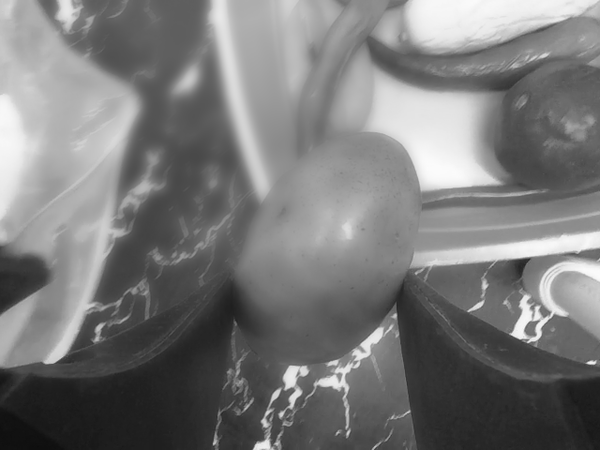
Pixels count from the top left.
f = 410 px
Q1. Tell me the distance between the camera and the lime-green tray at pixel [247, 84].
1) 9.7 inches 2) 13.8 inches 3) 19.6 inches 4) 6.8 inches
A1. 1)

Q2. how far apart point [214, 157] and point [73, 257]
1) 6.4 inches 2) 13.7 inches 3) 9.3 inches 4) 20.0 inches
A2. 1)

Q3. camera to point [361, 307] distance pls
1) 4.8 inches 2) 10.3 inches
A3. 1)

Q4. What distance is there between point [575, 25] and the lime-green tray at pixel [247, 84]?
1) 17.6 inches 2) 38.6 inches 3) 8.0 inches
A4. 3)

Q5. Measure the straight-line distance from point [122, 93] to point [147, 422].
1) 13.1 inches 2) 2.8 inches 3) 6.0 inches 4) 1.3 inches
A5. 1)

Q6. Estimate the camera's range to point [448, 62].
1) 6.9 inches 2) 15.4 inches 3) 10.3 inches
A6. 3)

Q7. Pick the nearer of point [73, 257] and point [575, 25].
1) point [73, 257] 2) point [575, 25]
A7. 2)

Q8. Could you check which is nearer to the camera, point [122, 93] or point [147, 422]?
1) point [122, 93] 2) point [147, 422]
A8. 2)

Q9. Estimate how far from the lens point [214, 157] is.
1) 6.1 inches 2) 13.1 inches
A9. 2)

